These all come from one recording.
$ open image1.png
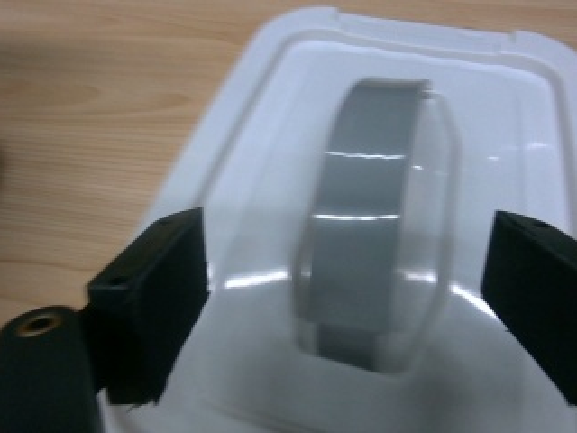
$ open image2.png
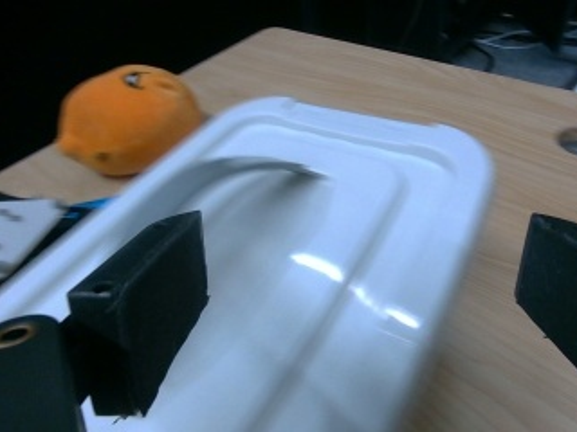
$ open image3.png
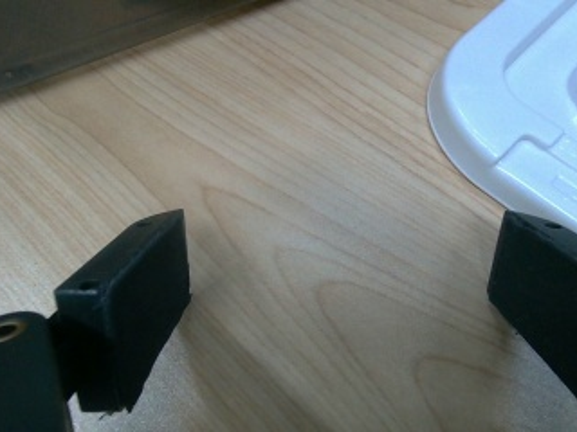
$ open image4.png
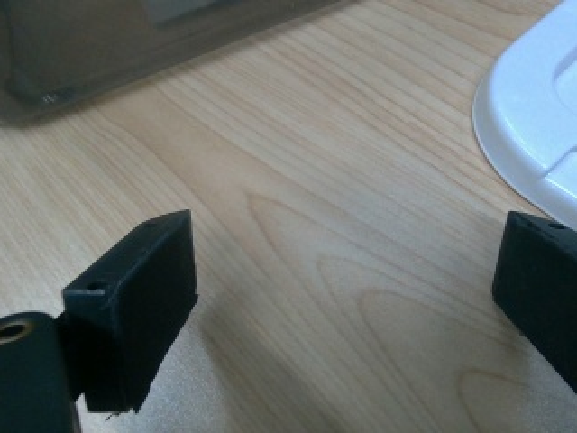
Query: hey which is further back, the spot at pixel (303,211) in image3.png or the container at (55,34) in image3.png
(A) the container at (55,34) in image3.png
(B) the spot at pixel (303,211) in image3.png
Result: A
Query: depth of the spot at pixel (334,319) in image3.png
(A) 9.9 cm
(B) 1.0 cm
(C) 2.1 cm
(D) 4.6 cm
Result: A
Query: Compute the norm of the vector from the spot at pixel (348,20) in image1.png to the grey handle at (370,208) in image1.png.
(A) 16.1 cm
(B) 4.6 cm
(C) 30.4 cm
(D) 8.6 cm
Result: A
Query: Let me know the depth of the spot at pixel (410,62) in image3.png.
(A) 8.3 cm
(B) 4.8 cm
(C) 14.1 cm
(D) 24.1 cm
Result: C
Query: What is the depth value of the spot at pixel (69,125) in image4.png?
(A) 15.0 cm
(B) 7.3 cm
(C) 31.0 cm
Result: A
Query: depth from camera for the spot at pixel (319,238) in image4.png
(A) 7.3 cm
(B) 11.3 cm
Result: B
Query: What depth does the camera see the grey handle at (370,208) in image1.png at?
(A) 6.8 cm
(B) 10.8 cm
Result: B
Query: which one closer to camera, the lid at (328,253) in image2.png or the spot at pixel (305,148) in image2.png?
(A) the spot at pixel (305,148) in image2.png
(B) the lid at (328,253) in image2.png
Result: B
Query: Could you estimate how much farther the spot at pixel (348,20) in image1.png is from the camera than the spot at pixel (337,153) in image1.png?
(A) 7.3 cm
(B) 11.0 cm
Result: B
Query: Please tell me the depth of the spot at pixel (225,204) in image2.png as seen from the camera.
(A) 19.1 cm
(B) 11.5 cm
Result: A
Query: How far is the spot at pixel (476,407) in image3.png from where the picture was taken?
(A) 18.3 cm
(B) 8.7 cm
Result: B
